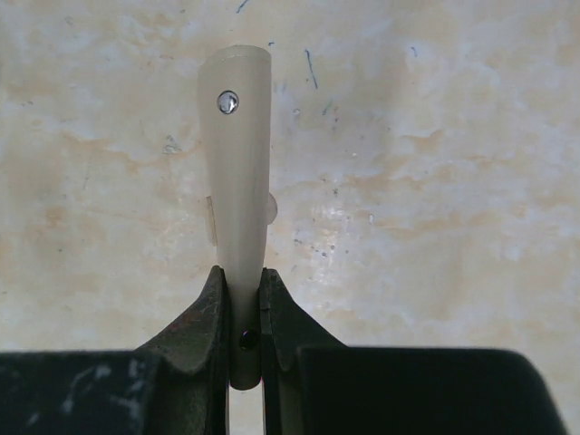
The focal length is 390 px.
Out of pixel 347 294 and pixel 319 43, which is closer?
pixel 319 43

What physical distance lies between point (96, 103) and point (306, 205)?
0.148 meters

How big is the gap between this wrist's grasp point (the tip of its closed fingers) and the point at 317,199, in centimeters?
12.2

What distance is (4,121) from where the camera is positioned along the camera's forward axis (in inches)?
9.07

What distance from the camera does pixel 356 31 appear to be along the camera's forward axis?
247 millimetres

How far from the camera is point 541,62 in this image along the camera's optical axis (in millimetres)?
264

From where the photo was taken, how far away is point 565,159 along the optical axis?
0.276 meters

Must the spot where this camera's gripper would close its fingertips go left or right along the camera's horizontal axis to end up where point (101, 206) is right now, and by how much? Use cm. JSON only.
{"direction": "left", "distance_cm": 10.7}

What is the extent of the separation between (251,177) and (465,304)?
22.8 cm

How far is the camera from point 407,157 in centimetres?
26.3

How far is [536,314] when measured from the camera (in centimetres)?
29.2

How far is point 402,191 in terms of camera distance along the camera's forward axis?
0.875 feet

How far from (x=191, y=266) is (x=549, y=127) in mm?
256

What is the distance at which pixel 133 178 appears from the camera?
9.64 inches

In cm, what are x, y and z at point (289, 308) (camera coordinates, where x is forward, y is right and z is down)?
(10.1, 0.0, 2.3)

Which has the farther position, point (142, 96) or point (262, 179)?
point (142, 96)

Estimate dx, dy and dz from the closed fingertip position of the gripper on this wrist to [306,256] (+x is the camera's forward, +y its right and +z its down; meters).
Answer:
(0.118, 0.025, 0.005)

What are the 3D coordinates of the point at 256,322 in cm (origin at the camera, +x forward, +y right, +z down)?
(11.7, -1.0, 3.2)

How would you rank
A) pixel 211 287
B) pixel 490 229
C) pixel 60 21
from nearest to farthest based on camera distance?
pixel 211 287 → pixel 60 21 → pixel 490 229

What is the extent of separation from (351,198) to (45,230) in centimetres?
20.1

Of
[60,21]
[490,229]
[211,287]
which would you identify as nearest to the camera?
[211,287]

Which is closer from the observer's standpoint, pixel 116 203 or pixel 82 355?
pixel 82 355

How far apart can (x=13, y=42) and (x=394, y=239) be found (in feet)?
0.891

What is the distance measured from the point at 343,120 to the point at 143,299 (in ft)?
0.583

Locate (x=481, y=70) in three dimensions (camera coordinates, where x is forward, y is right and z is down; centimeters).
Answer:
(26.0, 12.3, -9.5)

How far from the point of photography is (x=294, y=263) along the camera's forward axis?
266 mm

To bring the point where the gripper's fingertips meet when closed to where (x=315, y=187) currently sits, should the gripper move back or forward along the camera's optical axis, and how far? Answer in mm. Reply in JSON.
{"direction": "forward", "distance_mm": 111}
